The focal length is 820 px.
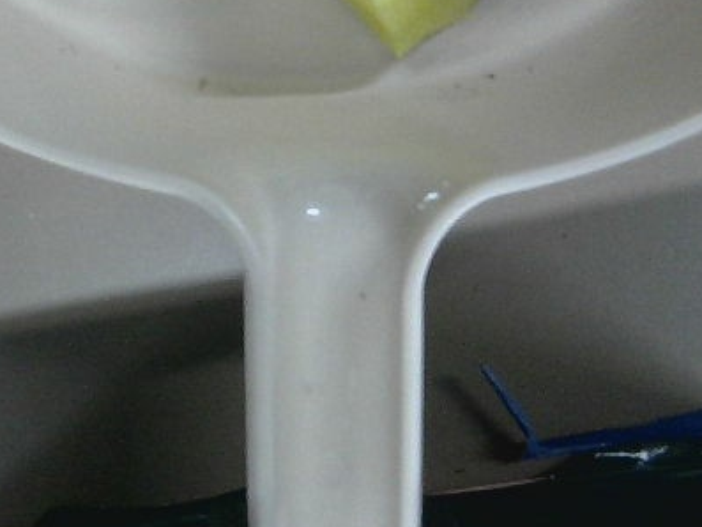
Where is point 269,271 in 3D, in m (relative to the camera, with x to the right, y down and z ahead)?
(-0.014, 0.001, 0.140)

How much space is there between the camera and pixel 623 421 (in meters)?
0.250

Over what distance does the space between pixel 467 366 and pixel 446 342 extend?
1.0 cm

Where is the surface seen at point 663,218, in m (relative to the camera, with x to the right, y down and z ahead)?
(0.083, -0.012, 0.228)

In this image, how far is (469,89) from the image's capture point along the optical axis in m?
0.194

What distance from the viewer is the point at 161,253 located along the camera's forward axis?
22.6cm

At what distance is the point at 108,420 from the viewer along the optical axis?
246 mm

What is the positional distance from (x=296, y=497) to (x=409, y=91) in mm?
102

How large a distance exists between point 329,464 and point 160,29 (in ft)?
0.379

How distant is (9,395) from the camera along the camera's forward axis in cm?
24.1

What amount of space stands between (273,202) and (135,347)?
0.112 meters

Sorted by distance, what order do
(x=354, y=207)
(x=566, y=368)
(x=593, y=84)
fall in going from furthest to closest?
(x=566, y=368), (x=593, y=84), (x=354, y=207)

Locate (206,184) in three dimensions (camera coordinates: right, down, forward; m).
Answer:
(-0.025, -0.014, 0.142)

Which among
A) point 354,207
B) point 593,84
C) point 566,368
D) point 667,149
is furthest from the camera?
point 566,368

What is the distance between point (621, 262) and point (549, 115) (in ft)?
0.240

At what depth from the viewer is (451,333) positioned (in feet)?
0.782

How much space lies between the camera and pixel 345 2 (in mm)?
195

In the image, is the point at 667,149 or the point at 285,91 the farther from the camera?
the point at 667,149

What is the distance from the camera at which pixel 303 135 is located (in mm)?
173

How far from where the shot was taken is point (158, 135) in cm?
16.4

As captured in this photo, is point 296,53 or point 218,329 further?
point 218,329

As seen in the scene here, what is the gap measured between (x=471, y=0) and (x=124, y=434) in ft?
0.523

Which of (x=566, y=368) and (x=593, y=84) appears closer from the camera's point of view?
(x=593, y=84)
